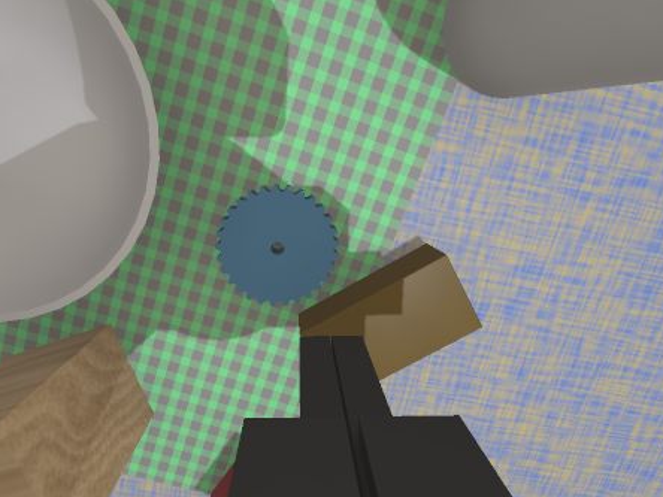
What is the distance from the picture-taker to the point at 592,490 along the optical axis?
8.25 inches

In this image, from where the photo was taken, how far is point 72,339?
14.7 cm

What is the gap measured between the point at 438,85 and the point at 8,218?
0.613 ft

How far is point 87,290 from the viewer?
0.115 meters

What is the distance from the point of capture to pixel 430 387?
0.183 m

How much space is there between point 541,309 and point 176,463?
196mm

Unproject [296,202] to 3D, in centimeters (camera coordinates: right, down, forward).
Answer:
(-1.5, -1.9, 14.1)

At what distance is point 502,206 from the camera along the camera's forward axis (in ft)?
0.542

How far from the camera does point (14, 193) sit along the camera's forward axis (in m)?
0.132

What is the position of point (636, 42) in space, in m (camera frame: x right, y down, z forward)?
(0.060, -0.041, 0.076)

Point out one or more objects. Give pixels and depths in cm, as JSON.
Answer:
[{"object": "gear", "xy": [268, 227], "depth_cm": 14.2}, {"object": "block", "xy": [397, 311], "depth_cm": 14.6}]

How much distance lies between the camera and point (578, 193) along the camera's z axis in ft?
0.551

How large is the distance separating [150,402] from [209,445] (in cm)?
3.8

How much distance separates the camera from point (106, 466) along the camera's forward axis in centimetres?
12.7

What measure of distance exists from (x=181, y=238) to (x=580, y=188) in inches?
7.00
